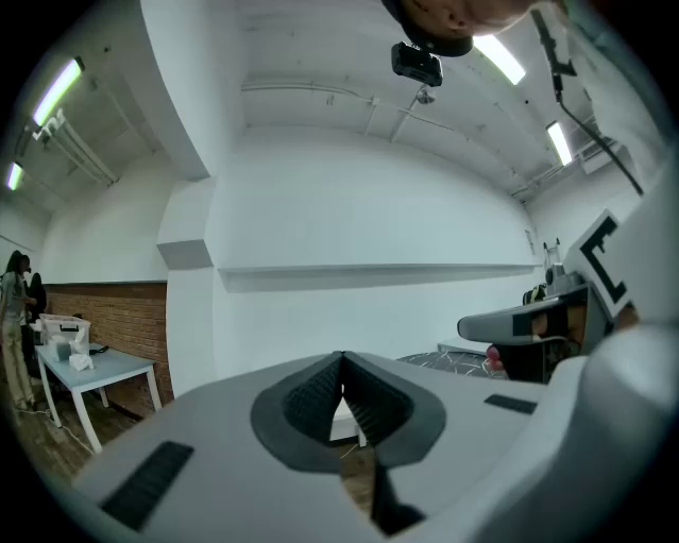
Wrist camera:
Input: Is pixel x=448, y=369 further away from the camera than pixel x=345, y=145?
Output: no
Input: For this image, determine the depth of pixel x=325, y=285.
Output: 3.8 feet
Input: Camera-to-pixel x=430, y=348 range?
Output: 4.0 feet
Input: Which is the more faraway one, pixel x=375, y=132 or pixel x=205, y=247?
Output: pixel x=375, y=132
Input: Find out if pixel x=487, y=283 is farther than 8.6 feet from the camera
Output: no
